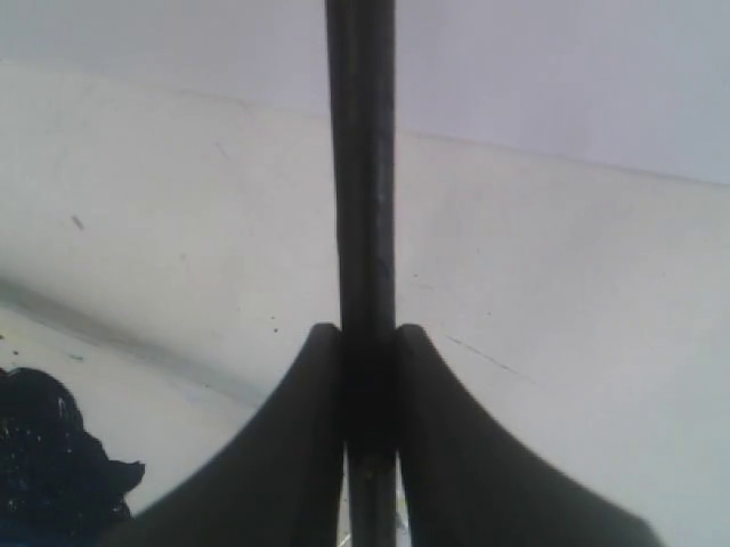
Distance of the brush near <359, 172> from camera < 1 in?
No
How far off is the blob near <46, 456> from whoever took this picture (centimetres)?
16.6 cm
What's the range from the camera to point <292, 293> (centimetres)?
15.1 cm
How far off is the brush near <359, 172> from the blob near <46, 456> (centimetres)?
13.8 cm
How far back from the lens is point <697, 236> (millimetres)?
153 mm
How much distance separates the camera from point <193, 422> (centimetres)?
16.5 cm
